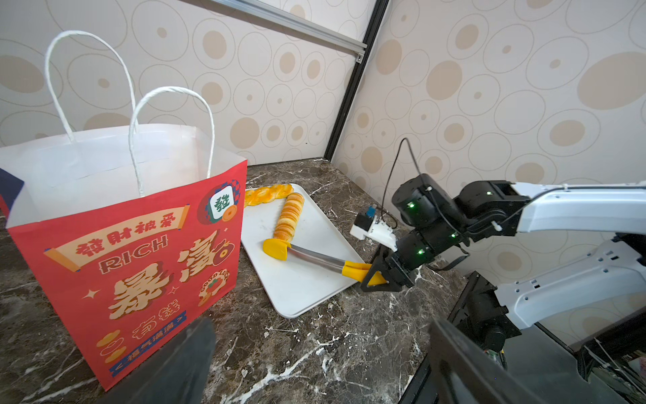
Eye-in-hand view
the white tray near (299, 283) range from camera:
50.2 centimeters.
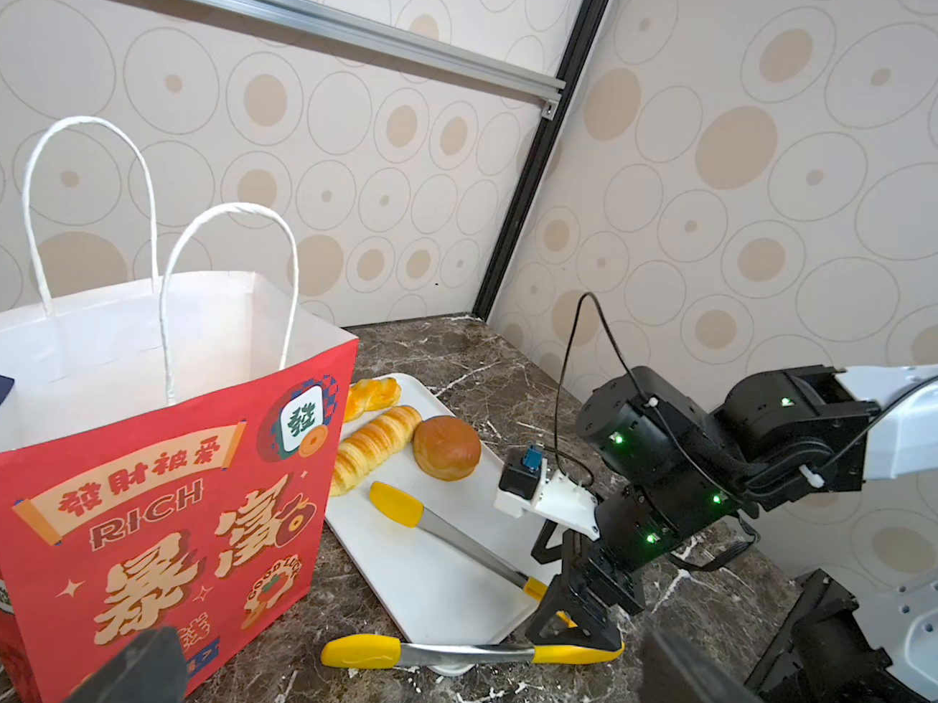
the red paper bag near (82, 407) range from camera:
31.4 centimeters.
